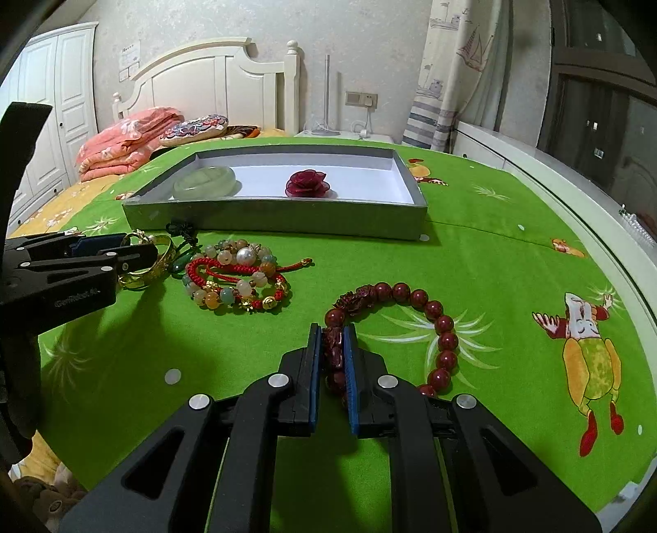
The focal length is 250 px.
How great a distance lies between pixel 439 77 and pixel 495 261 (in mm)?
1047

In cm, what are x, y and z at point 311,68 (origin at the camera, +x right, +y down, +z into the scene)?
(-10.8, -110.6, 105.7)

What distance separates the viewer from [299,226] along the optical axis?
0.644 feet

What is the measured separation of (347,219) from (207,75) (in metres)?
1.63

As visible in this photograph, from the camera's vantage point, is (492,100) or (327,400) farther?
(492,100)

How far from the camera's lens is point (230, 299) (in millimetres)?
138

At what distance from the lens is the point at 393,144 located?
0.45 metres

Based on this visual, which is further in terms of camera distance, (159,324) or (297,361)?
(159,324)

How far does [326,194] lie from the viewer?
0.25 metres

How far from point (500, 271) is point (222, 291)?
20.6 cm

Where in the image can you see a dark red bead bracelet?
(411,293)

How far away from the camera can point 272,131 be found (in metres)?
1.24

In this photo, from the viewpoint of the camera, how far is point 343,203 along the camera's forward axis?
179 millimetres

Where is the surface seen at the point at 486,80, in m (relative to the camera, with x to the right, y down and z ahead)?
(0.565, -0.692, 0.589)

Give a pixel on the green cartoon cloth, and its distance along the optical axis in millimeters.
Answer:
[513, 267], 180 millimeters

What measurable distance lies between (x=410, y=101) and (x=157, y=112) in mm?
1487

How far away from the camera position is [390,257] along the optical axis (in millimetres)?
184

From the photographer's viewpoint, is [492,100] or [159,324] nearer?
[159,324]

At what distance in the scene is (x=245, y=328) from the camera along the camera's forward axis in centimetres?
13.5
